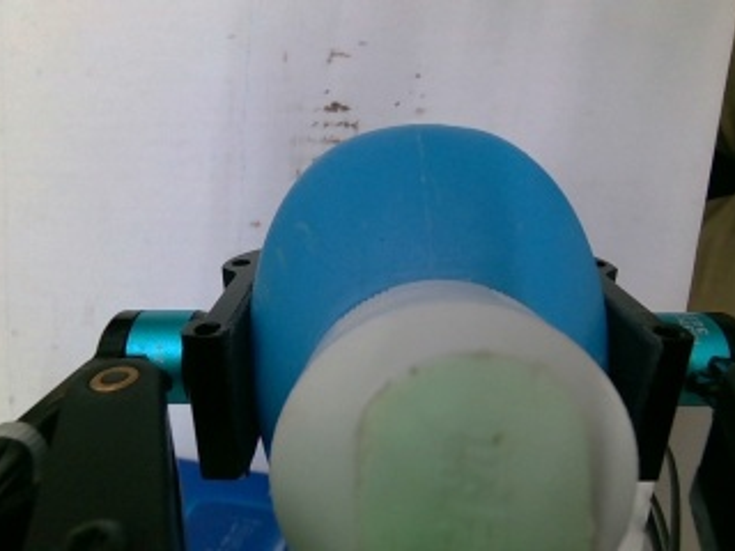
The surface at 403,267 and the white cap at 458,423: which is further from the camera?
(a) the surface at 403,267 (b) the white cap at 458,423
(a)
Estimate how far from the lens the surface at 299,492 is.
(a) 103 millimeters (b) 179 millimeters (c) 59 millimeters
(c)
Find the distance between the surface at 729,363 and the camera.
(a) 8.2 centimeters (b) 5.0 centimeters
(a)
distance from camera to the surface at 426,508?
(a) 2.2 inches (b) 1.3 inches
(a)
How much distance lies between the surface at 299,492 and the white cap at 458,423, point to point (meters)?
0.021 meters
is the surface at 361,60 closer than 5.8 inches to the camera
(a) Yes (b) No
(b)
